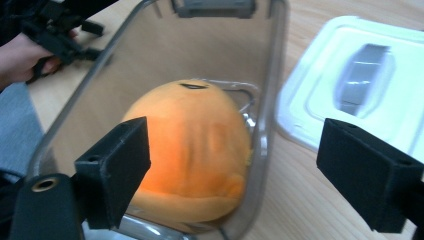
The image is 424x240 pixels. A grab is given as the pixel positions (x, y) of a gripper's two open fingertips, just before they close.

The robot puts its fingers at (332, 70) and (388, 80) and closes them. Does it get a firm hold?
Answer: Yes

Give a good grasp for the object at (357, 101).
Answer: [[334, 75], [383, 87]]

